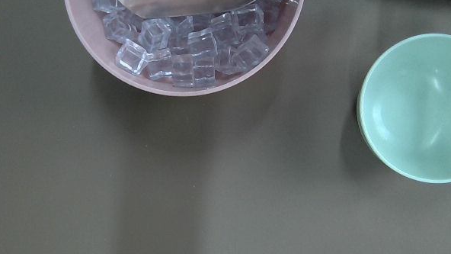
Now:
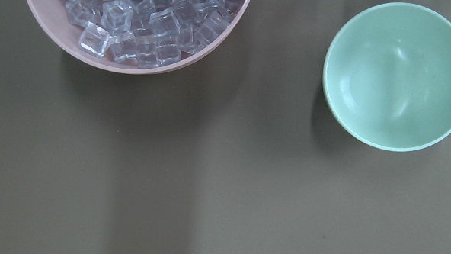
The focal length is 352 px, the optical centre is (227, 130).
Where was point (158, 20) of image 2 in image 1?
[197, 41]
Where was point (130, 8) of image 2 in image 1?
[168, 26]
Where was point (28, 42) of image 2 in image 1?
[59, 51]
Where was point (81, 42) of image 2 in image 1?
[119, 59]
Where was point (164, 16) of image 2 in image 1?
[203, 37]
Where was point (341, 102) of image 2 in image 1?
[373, 128]
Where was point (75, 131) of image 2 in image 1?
[103, 144]
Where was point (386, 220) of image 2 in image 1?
[411, 248]
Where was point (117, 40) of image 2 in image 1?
[154, 58]
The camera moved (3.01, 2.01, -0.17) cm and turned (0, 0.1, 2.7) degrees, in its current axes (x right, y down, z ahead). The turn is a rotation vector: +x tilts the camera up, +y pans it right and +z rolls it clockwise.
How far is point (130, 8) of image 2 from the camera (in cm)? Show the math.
In image 1: (168, 26)
Lens distortion: small
With the camera's turn undone = (168, 26) rotated by (0, -0.1, -2.7) degrees = (163, 29)
Shift in x = 163 − 130 = 33 px
Pixels from centre = 163 − 227 = -64 px
Depth = (focal length × move right − pixels from centre × move ahead) ÷ shift = (352 × 3.01 − (-64) × (-0.17)) ÷ 33 = (1059.52 − 10.88) ÷ 33 = 1048.64 ÷ 33 = 31.8 cm
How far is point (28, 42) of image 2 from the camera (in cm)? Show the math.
In image 1: (59, 51)
Lens distortion: small
With the camera's turn undone = (59, 51) rotated by (0, -0.1, -2.7) degrees = (55, 59)
Shift in x = 55 − 28 = 27 px
Pixels from centre = 55 − 227 = -172 px
Depth = (focal length × move right − pixels from centre × move ahead) ÷ shift = (352 × 3.01 − (-172) × (-0.17)) ÷ 27 = (1059.52 − 29.24) ÷ 27 = 1030.28 ÷ 27 = 38.2 cm
